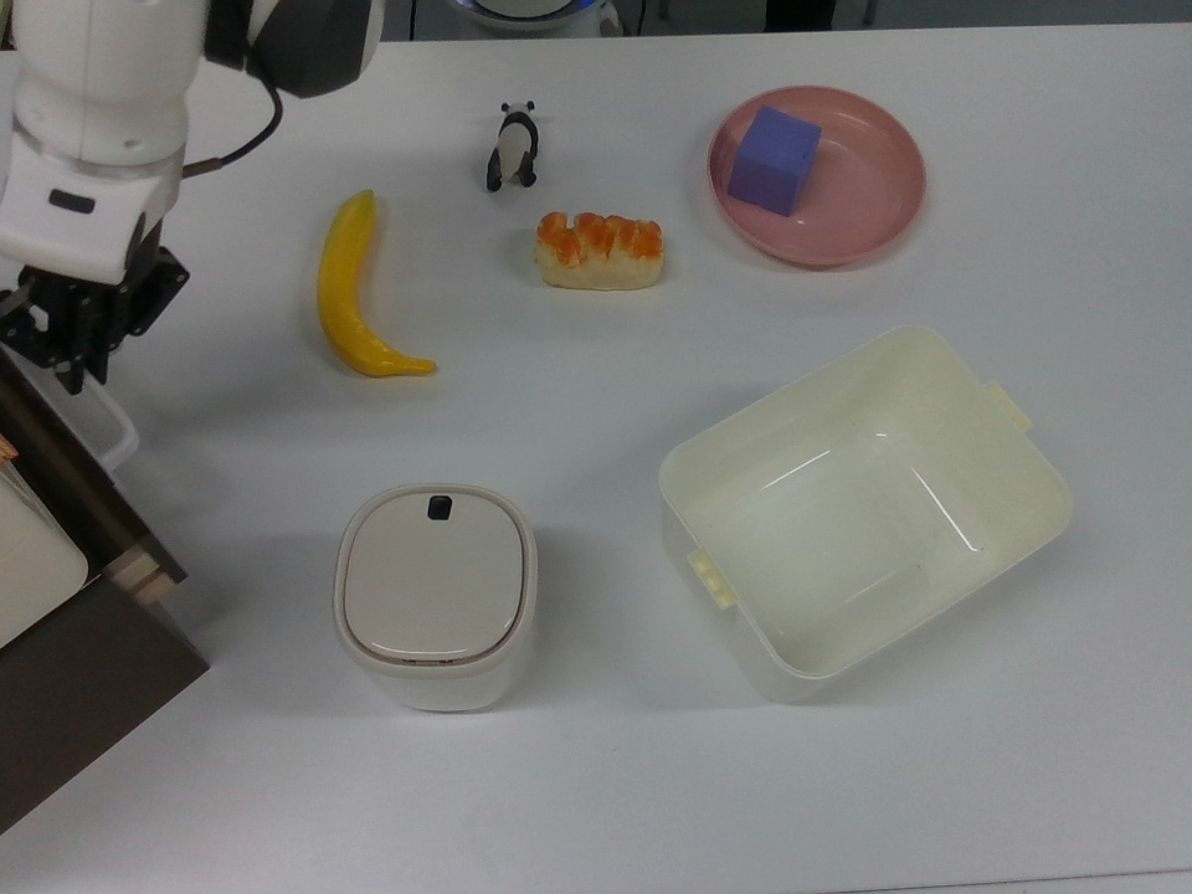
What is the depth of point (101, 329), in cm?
73.4
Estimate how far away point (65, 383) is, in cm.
74.1
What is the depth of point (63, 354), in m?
0.715
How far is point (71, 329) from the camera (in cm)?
69.2
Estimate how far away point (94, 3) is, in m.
0.502
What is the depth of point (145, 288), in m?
0.735
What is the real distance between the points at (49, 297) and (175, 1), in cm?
22.6
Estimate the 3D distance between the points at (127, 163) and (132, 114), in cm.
3.1
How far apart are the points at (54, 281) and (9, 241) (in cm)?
10.3
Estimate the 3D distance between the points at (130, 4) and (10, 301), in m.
0.235
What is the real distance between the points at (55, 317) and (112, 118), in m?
0.177
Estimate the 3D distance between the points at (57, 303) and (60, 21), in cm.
21.0
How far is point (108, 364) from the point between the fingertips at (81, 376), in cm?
2.1
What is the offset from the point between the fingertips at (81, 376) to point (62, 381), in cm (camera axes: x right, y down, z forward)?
-0.2, 0.5, -2.2
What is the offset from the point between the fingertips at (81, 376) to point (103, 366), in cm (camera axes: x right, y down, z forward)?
2.0, -0.6, -0.9
